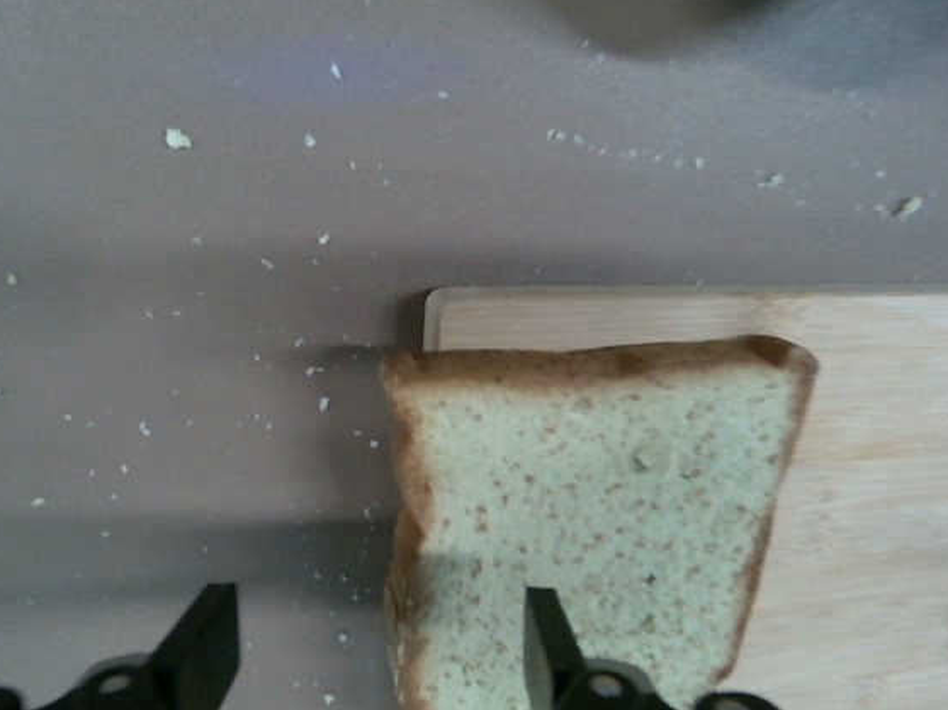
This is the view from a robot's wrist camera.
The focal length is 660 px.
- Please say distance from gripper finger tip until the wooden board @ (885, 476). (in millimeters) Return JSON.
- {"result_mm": 173}
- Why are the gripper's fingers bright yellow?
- The gripper's fingers are not bright yellow; they are black.
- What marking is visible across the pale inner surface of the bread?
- It is dotted with many small brown specks.
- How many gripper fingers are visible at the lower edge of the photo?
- Two gripper fingers.
